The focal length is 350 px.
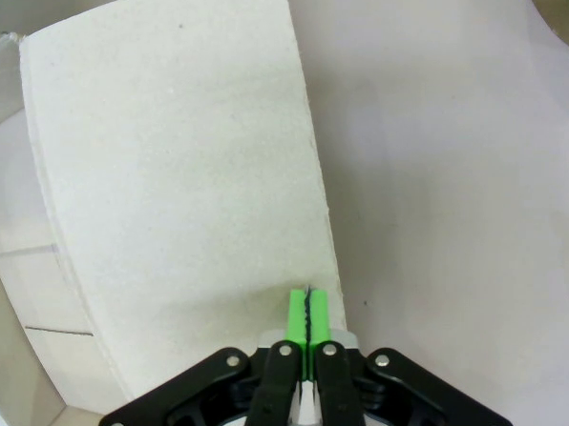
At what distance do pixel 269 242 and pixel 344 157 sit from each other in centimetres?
9.1

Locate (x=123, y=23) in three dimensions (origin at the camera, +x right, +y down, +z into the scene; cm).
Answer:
(-6.5, -7.6, 11.1)

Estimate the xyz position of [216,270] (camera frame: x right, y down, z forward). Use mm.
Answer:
(-28, 24, 138)

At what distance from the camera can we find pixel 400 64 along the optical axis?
0.18 metres

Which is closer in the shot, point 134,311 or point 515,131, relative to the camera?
point 134,311

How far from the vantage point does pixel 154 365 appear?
0.481ft

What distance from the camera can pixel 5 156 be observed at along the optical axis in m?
0.24

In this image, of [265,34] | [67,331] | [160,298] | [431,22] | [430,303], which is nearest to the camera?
[265,34]

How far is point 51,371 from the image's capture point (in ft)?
1.02

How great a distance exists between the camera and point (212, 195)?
13.0cm

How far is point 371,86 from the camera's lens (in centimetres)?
18.9

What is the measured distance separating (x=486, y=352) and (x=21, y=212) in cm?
42.5

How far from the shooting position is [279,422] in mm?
70

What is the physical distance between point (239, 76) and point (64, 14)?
0.695 feet

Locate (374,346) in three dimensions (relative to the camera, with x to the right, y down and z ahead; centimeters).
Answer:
(6.7, 10.0, 23.5)

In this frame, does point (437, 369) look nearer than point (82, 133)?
No

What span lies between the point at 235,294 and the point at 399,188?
12.1 centimetres

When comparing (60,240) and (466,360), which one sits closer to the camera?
(60,240)

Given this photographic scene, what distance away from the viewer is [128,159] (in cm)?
12.3

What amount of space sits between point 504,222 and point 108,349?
0.822ft

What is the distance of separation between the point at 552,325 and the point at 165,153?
30.2 centimetres

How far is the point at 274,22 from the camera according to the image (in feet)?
0.38

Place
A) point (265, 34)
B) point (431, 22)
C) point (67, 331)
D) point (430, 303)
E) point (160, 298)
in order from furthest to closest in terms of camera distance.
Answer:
point (67, 331) → point (430, 303) → point (431, 22) → point (160, 298) → point (265, 34)
